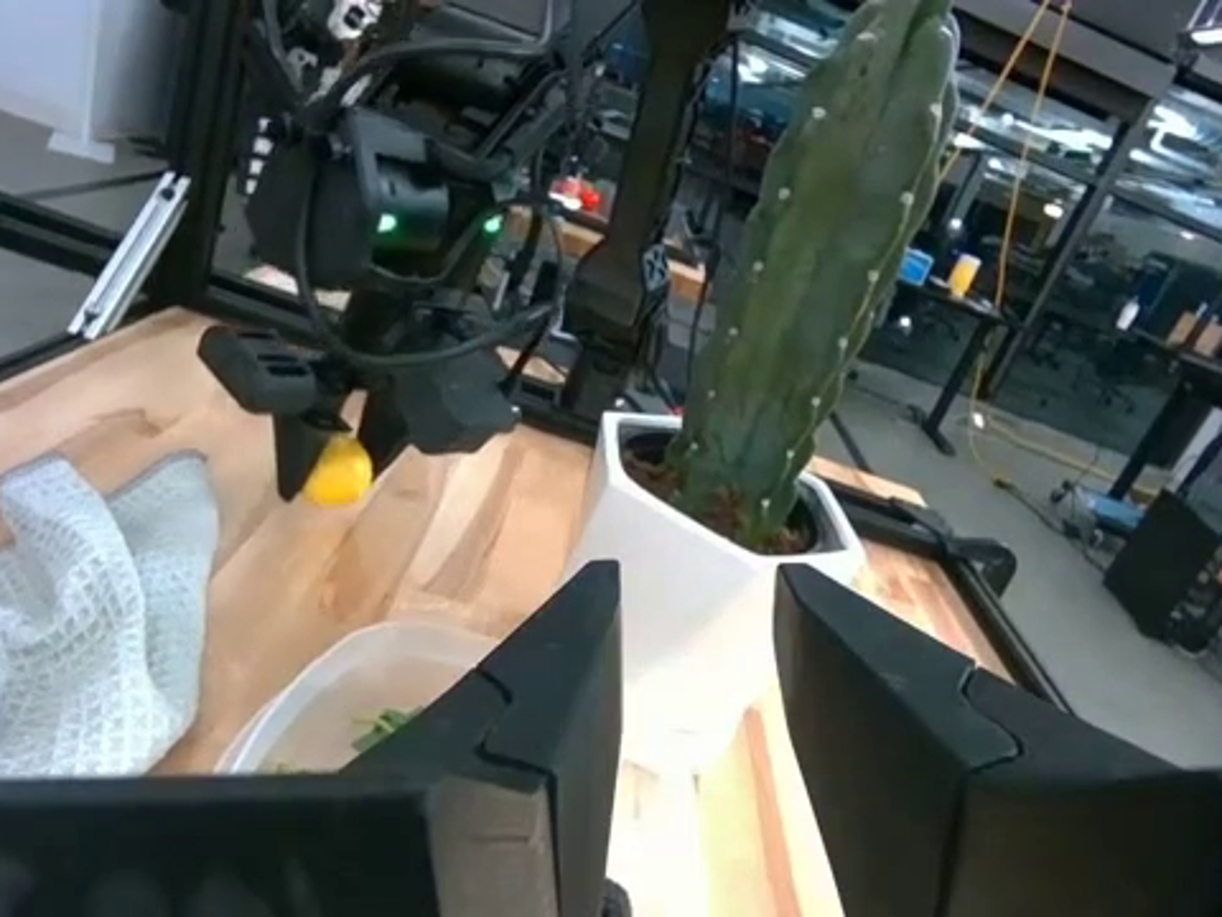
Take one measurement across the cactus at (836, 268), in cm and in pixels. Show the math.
Physical size ≈ 6.6 cm
Edge pixels: (747, 229), (889, 292)
Apparent size = √((889 - 747)² + (292 - 229)²) = 155 px
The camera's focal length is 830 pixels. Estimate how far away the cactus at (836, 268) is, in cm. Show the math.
Depth = focal length · physical size / apparent size = 830 · 6.6 / 155 = 35.3 cm
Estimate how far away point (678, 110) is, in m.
0.597
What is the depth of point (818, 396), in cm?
37.2
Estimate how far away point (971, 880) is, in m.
0.061
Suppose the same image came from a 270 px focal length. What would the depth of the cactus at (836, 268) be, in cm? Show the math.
Depth = focal length · physical size / apparent size = 270 · 6.6 / 155 = 11.5 cm
